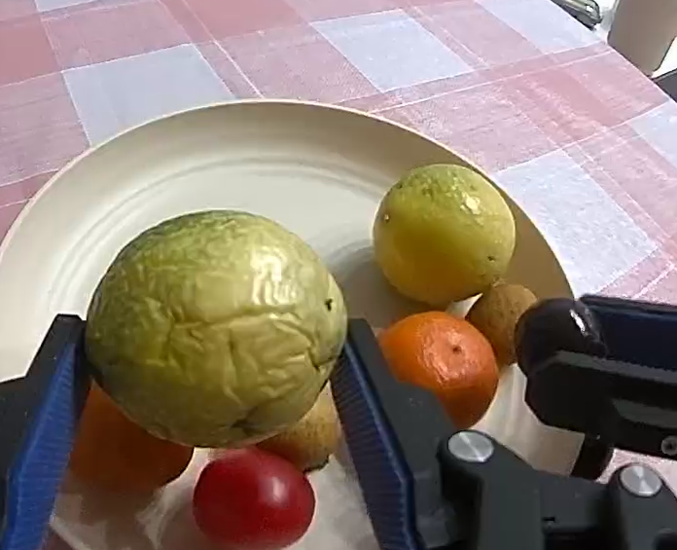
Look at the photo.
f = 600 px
camera proximity pixel (567, 504) vs pixel (173, 154) = pixel (567, 504)
camera distance pixel (36, 93) minus pixel (259, 412) (inches) = 7
pixel (191, 504) z distance from camera (inches) = 7
